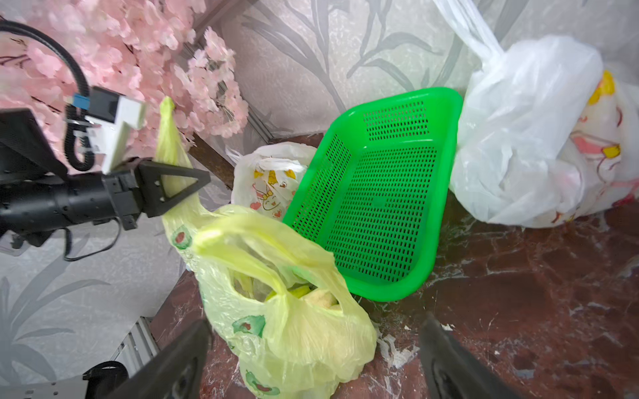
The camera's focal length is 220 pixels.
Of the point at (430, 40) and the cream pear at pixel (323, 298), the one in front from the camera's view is the cream pear at pixel (323, 298).
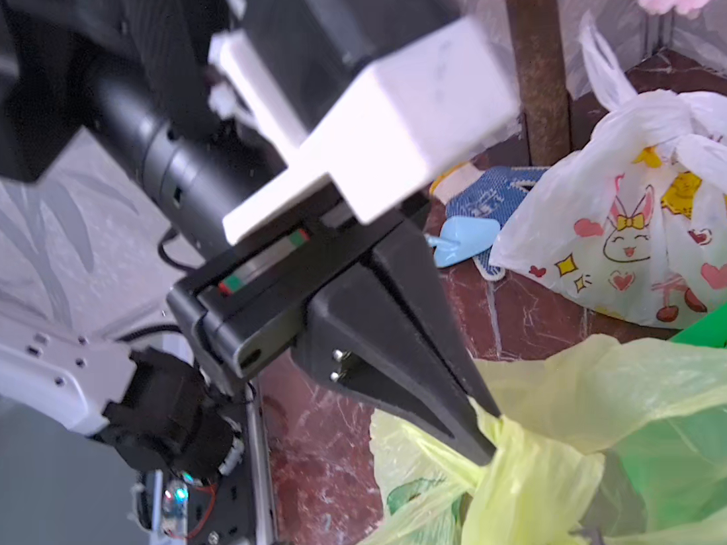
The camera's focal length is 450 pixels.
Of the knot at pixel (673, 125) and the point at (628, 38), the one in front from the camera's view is the knot at pixel (673, 125).
